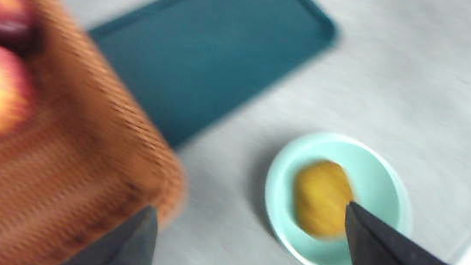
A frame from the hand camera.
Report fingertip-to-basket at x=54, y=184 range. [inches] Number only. 10.8
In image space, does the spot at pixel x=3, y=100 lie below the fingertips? no
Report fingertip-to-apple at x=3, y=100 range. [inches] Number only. 10.4
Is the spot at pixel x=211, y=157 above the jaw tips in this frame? yes
